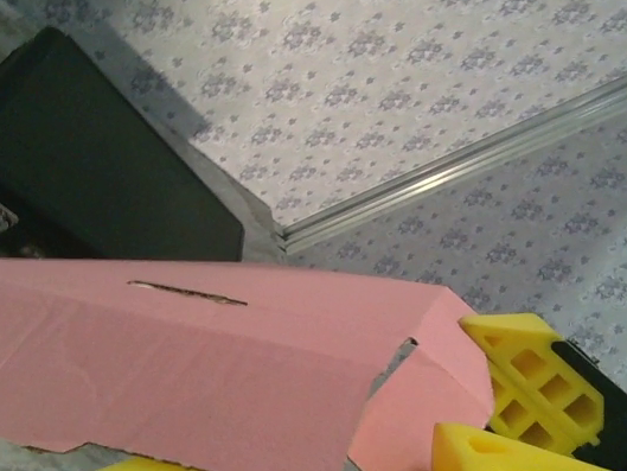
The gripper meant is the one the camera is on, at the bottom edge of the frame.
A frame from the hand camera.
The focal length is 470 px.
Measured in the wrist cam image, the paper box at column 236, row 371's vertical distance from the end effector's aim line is 2.2 cm up.
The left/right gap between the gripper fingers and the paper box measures 1.8 cm left.
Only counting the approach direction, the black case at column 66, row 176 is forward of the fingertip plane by 29.5 cm.
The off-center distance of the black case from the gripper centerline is 21.9 cm left.
